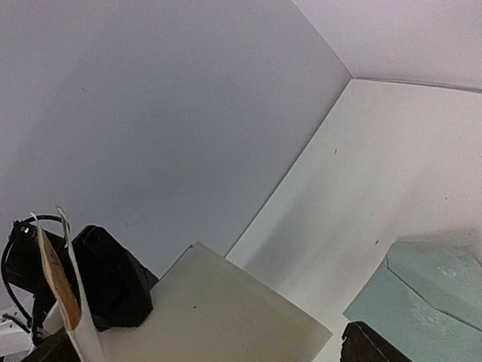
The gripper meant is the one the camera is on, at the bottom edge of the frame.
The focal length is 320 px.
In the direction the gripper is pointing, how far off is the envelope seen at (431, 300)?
0.17 metres

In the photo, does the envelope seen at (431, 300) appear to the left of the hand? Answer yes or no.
no

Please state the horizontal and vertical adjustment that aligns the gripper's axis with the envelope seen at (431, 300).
right: 0.28 metres / down: 0.20 metres

